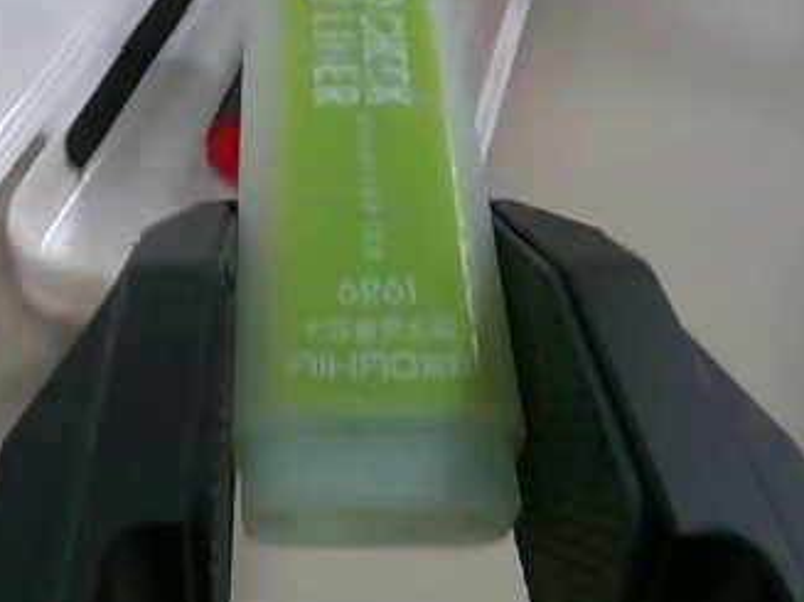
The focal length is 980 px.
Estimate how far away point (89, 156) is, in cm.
21.1
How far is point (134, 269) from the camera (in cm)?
8.0
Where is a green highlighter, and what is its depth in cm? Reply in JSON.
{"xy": [377, 431], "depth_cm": 7.8}
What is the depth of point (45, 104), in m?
0.210
